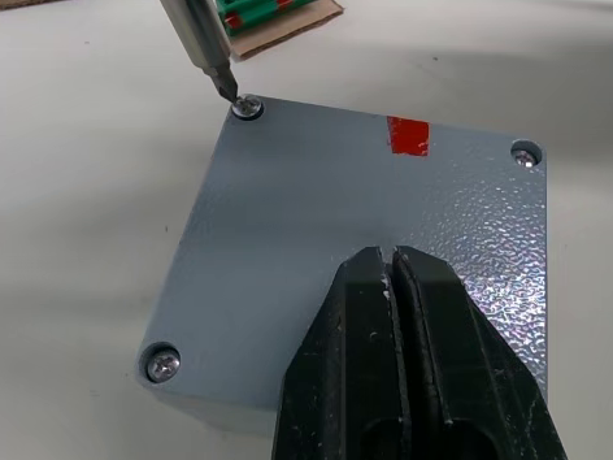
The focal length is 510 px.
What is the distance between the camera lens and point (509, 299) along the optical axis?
0.096 meters

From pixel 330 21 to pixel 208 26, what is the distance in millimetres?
125

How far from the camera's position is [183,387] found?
3.46 inches

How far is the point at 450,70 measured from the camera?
0.621 feet

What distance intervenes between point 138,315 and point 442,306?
97 mm

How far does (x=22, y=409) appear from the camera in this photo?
0.132m

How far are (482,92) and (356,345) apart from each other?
146 mm

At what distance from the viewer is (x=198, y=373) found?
8.9cm

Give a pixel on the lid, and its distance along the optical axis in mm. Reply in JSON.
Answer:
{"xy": [365, 237], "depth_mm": 102}

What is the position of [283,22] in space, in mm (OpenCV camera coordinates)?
(-9, -82, 202)

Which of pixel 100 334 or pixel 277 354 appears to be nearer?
pixel 277 354

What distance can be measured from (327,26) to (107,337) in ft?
0.465

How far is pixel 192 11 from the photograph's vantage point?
88 mm

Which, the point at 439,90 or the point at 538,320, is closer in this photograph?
the point at 538,320

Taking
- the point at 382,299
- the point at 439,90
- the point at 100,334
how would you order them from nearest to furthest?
the point at 382,299 → the point at 100,334 → the point at 439,90

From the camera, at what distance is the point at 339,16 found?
207mm

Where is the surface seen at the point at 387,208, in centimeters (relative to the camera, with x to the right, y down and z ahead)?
(1.7, -0.4, 10.5)

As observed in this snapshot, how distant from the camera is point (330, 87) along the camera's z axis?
188 mm
